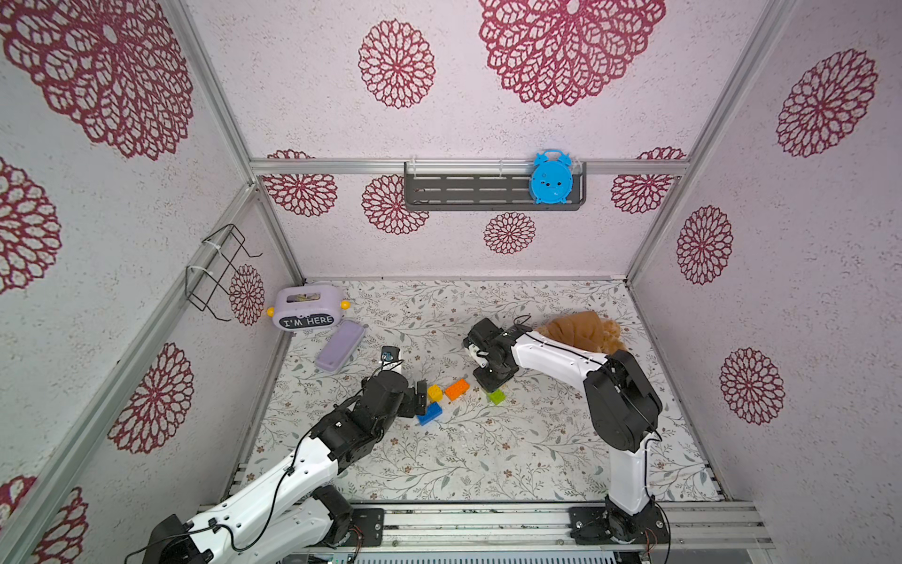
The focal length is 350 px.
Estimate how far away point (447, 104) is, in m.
0.844
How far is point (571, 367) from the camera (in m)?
0.569
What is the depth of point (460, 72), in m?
0.792
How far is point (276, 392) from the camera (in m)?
0.964
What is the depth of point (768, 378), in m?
0.751
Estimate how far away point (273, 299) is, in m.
1.071
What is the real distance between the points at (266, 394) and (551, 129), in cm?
104.7
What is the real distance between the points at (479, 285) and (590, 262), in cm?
40.4
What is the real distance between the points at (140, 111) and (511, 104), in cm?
75.2
